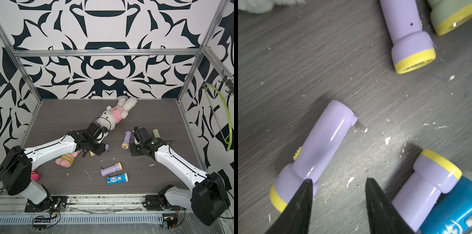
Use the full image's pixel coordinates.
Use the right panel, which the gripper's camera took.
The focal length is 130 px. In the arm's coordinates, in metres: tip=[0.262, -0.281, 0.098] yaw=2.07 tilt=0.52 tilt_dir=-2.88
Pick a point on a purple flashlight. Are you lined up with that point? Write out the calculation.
Purple flashlight: at (318, 145)
Going straight down, the gripper lands at: (331, 163)
Gap right in the picture ≈ -0.014 m
Gap up in the picture ≈ 0.020 m
Picture right, in the arm's axes = (cos(yaw), sin(yaw)) = (cos(2.07), sin(2.07)) = (-0.479, 0.878)
Picture up, in the arm's axes = (-sin(yaw), cos(yaw)) = (-0.878, -0.479)
Move = gap right · picture right + gap up · picture up = -0.014 · (-0.479, 0.878) + 0.020 · (-0.878, -0.479) = (-0.011, -0.022) m
Goal = tip + move = (0.262, -0.281) + (-0.011, -0.022) = (0.251, -0.303) m
Length of the move = √((-0.011)² + (-0.022)²) = 0.025 m
Lined up (within 0.02 m)? 0.025 ≥ 0.02, so no
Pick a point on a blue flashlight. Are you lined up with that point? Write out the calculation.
Blue flashlight: at (462, 204)
Going straight down, the gripper lands at: (331, 163)
Gap right in the picture ≈ 0.163 m
Gap up in the picture ≈ -0.056 m
Picture right, in the arm's axes = (cos(yaw), sin(yaw)) = (cos(2.07), sin(2.07)) = (-0.479, 0.878)
Picture up, in the arm's axes = (-sin(yaw), cos(yaw)) = (-0.878, -0.479)
Move = gap right · picture right + gap up · picture up = 0.163 · (-0.479, 0.878) + (-0.056) · (-0.878, -0.479) = (-0.029, 0.170) m
Goal = tip + move = (0.262, -0.281) + (-0.029, 0.170) = (0.233, -0.111) m
Length of the move = √((-0.029)² + 0.170²) = 0.172 m
Lined up (within 0.02 m)? 0.172 ≥ 0.02, so no
